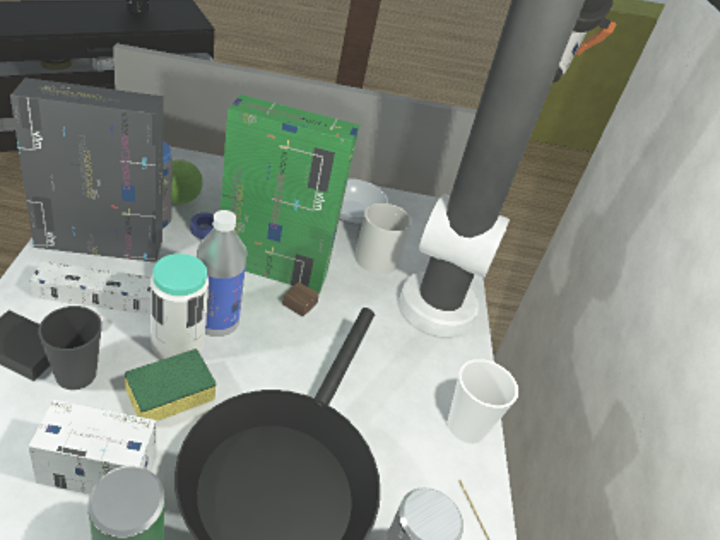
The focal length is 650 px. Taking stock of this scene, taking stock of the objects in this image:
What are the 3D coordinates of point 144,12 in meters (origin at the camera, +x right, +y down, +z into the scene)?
(-0.792, -0.950, 2.266)

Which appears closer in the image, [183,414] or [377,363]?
[183,414]

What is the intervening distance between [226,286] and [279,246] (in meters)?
0.155

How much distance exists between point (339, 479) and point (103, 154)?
55.5 centimetres

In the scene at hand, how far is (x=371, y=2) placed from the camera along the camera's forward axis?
2.480 metres

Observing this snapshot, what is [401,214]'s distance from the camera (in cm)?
113.3

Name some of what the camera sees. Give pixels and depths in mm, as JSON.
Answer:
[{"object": "box", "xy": [91, 168], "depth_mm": 918}, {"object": "mug", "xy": [380, 243], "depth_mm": 1092}, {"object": "sponge", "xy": [170, 385], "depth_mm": 834}]

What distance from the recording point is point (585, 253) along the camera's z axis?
1234mm

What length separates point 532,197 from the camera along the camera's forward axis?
8.572ft

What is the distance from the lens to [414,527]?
0.672 metres

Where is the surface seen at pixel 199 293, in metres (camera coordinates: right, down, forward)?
(-0.210, 0.030, 0.835)

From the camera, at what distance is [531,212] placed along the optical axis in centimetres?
252.7

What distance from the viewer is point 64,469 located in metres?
0.712

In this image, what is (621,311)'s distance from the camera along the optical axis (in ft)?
3.493

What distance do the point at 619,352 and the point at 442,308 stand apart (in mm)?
274

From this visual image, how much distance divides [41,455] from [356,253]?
24.03 inches
